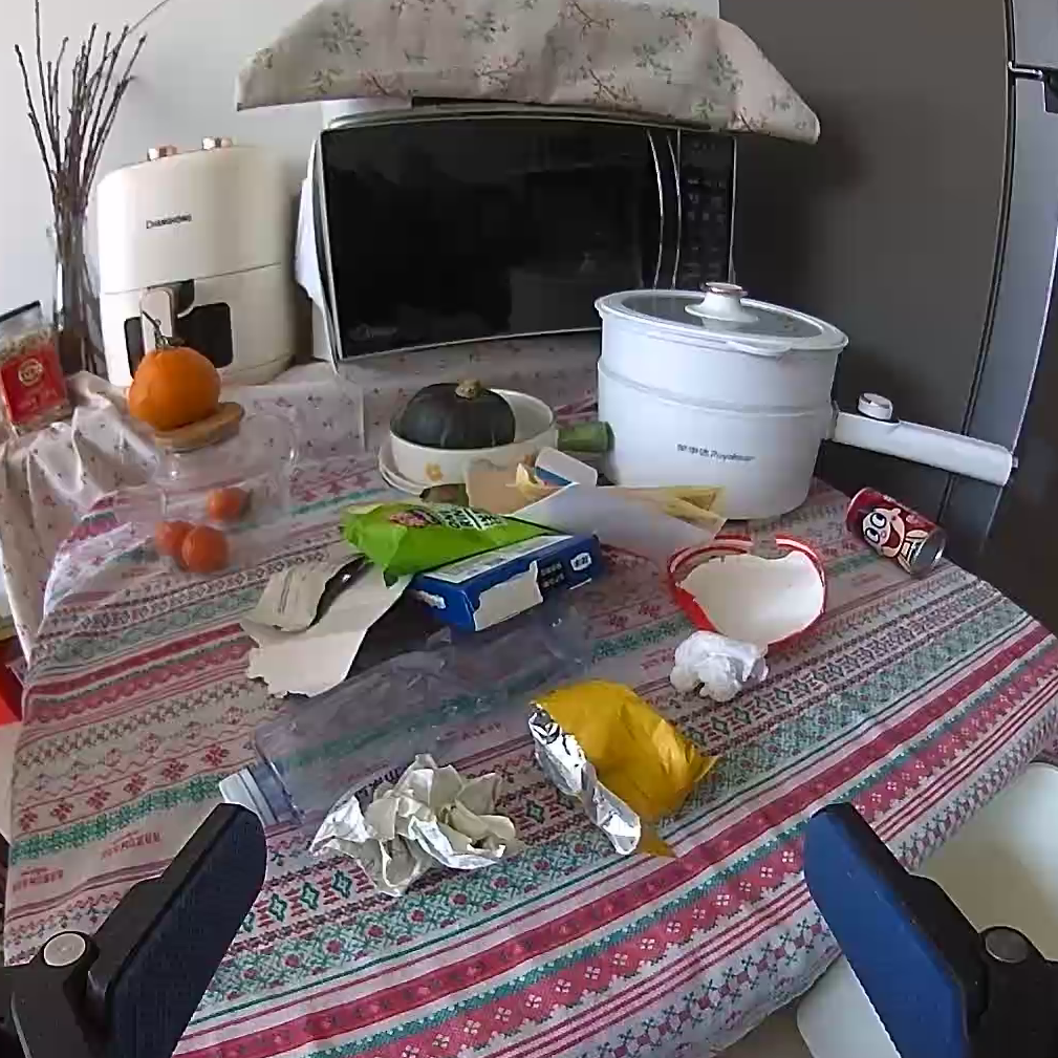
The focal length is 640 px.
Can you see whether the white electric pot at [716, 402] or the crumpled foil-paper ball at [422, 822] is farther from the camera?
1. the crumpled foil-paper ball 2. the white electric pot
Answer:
2.
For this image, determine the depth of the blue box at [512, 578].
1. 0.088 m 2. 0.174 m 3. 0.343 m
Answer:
3.
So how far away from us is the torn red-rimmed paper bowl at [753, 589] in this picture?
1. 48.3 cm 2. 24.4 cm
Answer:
1.
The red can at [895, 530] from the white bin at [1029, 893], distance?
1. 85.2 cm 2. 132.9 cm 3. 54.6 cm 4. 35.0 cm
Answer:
4.
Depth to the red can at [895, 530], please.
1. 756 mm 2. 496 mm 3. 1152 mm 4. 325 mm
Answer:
2.
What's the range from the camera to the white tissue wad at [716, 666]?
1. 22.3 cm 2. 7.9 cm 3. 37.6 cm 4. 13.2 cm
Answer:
3.
